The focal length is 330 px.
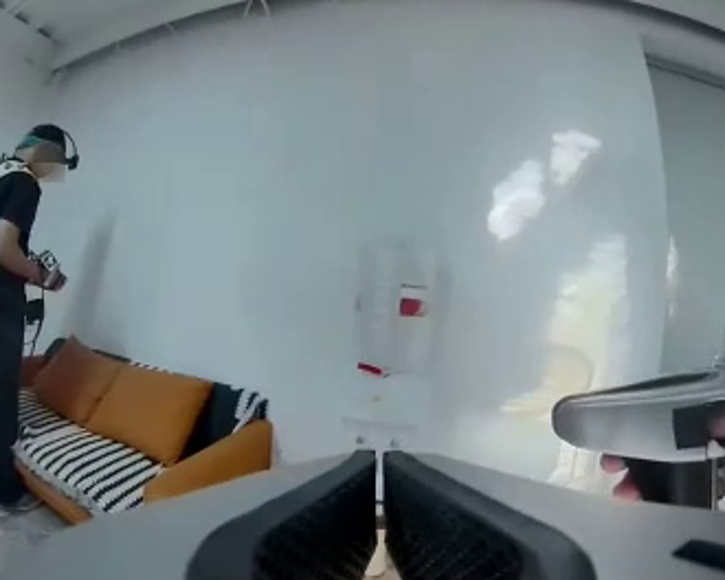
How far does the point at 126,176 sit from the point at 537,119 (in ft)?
7.082

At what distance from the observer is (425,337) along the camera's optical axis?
43.22 inches

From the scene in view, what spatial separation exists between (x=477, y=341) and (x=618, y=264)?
2.179ft

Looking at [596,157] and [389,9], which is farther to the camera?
[389,9]

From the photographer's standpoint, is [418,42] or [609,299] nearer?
[609,299]

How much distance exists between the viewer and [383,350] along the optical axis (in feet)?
3.488

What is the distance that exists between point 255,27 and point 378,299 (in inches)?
67.04

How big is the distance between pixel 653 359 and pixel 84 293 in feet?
9.673

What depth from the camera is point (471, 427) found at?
1.226 m

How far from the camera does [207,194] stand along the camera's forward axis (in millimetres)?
1520

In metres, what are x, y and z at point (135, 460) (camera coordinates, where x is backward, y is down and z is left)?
(-1.080, 0.665, 0.895)

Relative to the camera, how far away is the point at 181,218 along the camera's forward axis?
1.547 meters

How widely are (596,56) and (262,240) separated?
179.2 cm

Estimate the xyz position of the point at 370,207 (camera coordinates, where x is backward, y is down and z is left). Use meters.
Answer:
(-1.346, -0.342, -0.031)

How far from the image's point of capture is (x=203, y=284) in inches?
58.99

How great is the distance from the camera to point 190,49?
162.6 cm

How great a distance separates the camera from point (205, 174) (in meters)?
1.530

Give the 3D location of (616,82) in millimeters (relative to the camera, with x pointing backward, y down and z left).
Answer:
(-1137, -959, -1152)

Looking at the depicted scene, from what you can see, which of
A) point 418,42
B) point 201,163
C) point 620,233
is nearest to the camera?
point 620,233

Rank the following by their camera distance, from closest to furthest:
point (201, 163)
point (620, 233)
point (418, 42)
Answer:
point (620, 233) < point (418, 42) < point (201, 163)

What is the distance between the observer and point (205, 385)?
136.7cm

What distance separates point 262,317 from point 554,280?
122.5cm

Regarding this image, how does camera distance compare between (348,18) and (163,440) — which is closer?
(163,440)
